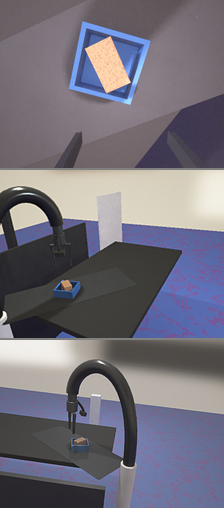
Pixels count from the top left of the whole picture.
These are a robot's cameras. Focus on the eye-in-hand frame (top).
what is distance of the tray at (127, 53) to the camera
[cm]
20.7
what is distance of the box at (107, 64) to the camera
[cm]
16.0
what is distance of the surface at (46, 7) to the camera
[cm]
19.7
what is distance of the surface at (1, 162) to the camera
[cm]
25.8
